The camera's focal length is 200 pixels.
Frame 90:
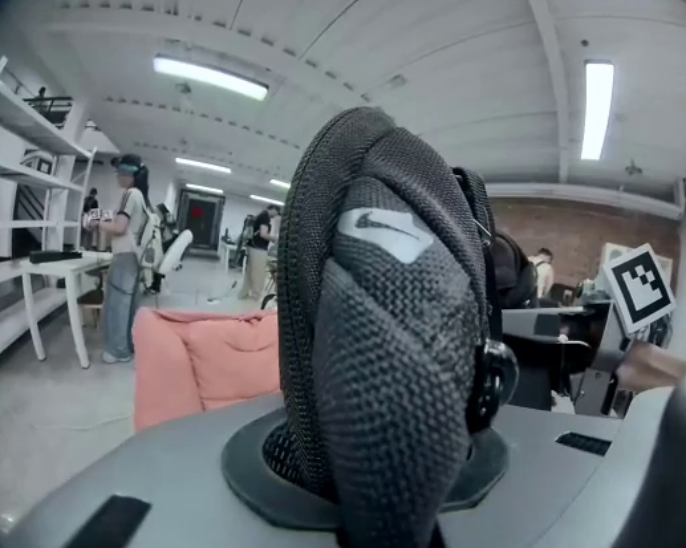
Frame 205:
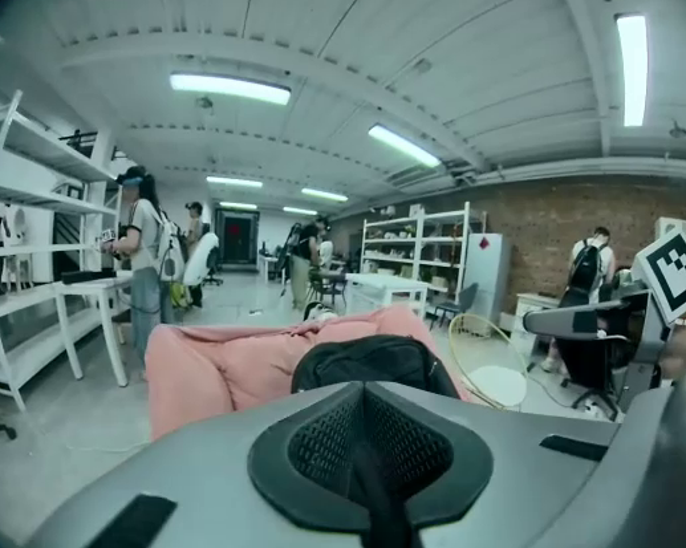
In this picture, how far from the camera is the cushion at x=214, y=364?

0.32m

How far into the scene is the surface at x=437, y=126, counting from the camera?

2.17m

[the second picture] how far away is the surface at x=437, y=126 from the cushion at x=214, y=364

3.17m

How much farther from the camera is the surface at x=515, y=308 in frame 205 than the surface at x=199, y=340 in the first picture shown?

2.06m

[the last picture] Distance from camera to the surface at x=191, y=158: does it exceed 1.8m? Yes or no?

Yes

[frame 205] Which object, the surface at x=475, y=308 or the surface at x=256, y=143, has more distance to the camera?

The surface at x=256, y=143

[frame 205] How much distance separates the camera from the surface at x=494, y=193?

2.82m

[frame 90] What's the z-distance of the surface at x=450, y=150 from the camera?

2.52m

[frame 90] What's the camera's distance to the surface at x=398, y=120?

2.20m

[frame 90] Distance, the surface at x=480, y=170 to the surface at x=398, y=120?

1.70m

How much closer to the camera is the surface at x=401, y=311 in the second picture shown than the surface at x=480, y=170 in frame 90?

2.19m

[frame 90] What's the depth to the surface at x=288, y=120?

2.60m

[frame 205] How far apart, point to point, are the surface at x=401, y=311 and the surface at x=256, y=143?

4.02m

